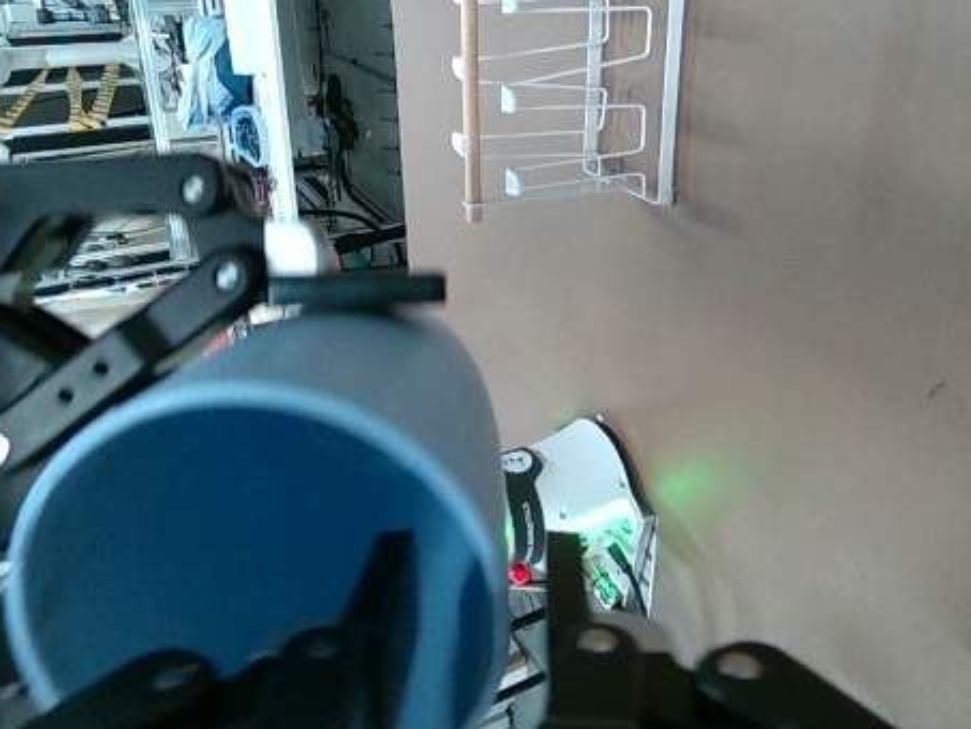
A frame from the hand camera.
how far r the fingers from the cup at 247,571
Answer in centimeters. The gap is 5.0 cm.
